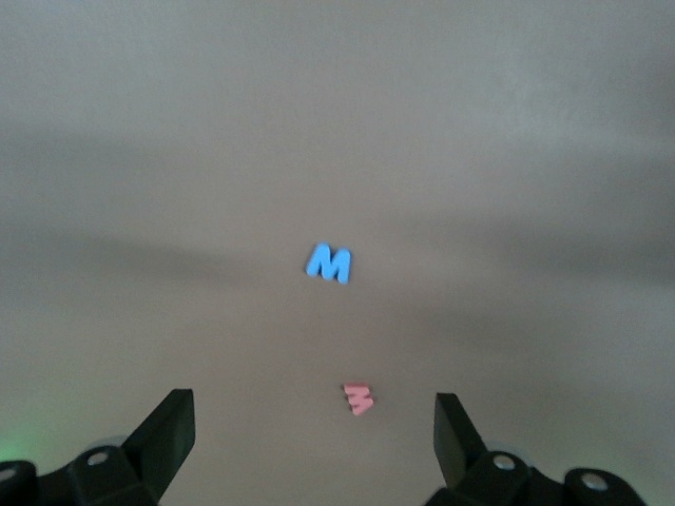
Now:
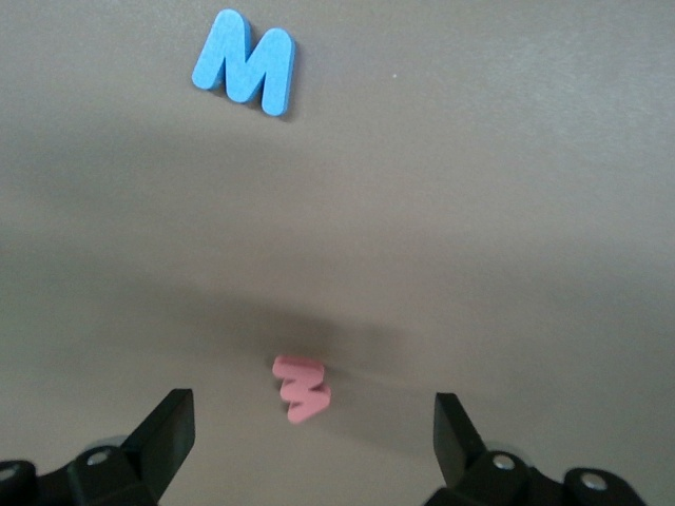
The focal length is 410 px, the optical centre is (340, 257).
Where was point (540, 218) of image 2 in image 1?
[461, 310]
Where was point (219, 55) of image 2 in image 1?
[318, 260]
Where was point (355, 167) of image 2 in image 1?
[379, 298]
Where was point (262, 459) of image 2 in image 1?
[338, 436]
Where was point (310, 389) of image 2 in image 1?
[364, 397]
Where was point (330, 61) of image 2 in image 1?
[366, 258]
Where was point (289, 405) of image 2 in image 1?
[352, 406]
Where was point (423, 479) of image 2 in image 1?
[421, 434]
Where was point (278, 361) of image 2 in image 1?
[346, 385]
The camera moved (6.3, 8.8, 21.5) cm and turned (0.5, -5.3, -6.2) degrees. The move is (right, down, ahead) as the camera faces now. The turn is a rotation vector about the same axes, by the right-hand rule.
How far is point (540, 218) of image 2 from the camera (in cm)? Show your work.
In image 1: (461, 310)
Lens distortion: small
Without the rotation = (461, 310) rotated by (-0.5, 5.3, 6.2) degrees = (497, 331)
Disparity in y = 331 − 218 = 113 px
Pixels from centre = 331 − 257 = 74 px
Depth = (focal length × move down − pixels from centre × move ahead) ÷ disparity = (410 × 8.8 − 74 × 21.5) ÷ 113 = (3608 − 1591) ÷ 113 = 2017 ÷ 113 = 17.8 cm
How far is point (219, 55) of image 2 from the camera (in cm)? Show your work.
In image 1: (318, 260)
Lens distortion: small
Without the rotation = (318, 260) rotated by (-0.5, 5.3, 6.2) degrees = (355, 263)
Disparity in y = 263 − 55 = 208 px
Pixels from centre = 263 − 257 = 6 px
Depth = (focal length × move down − pixels from centre × move ahead) ÷ disparity = (410 × 8.8 − 6 × 21.5) ÷ 208 = (3608 − 129) ÷ 208 = 3479 ÷ 208 = 16.7 cm
